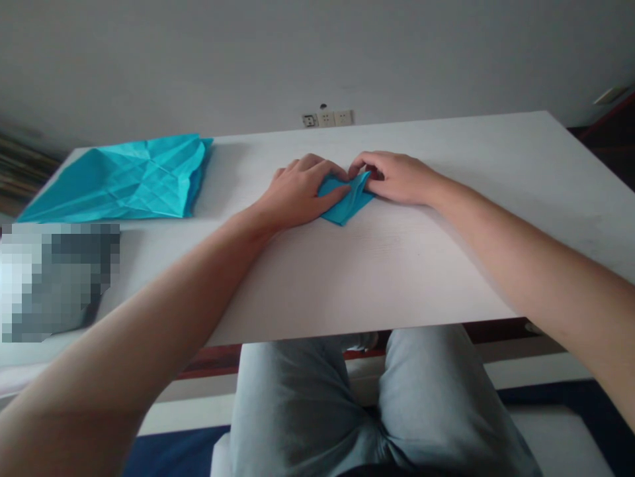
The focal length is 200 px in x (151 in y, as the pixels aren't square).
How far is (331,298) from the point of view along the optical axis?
22.6 cm

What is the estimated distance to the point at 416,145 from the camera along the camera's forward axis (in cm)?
33.3

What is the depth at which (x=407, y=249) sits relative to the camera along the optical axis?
23.9cm

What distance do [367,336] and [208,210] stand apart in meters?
0.686

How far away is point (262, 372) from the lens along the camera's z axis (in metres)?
0.368

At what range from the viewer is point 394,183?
247 mm

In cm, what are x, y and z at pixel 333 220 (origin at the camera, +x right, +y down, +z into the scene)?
(2.4, -3.1, 27.3)

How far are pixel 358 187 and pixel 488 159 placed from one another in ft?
0.778

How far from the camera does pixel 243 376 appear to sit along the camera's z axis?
0.388 m

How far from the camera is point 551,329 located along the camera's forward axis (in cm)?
15.1

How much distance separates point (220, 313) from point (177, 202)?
0.220m

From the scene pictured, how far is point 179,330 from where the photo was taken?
0.218 meters

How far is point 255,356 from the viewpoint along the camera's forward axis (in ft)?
1.281

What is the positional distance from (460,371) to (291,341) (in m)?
0.298

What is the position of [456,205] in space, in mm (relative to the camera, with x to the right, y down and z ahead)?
(155, -49, 206)

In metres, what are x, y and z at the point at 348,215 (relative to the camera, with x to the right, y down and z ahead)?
(0.043, -0.041, 0.274)

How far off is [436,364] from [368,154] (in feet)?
1.443
